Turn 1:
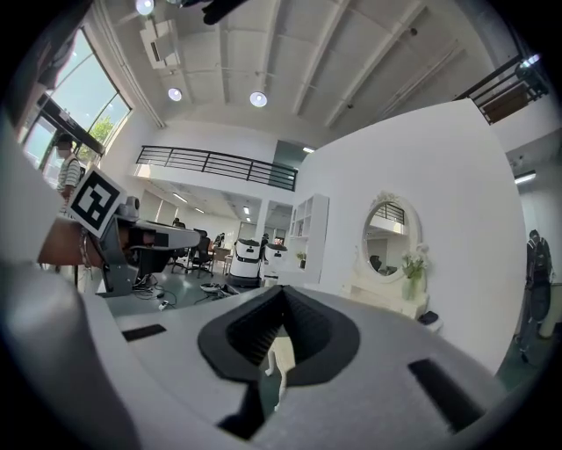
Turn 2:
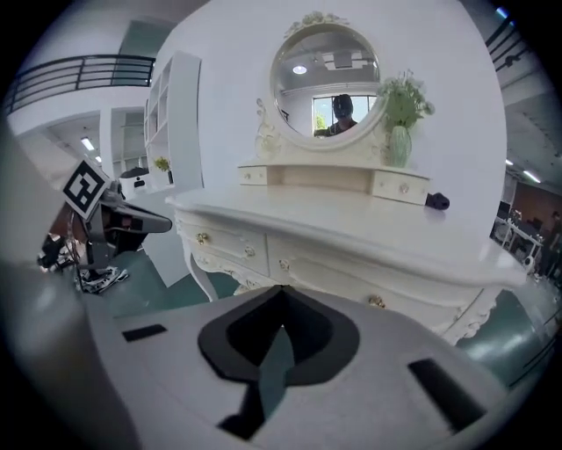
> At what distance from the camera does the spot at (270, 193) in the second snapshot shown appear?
38 centimetres.
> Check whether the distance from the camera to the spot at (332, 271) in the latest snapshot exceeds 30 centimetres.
No.
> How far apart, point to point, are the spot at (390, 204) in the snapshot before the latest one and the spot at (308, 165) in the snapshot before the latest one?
271 centimetres.
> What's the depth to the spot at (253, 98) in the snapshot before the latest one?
301 centimetres.
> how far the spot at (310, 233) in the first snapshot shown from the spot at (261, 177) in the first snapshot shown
290 centimetres.
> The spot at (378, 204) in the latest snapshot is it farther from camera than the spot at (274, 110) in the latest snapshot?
No.
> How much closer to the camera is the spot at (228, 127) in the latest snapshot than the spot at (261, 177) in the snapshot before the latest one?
335 centimetres.
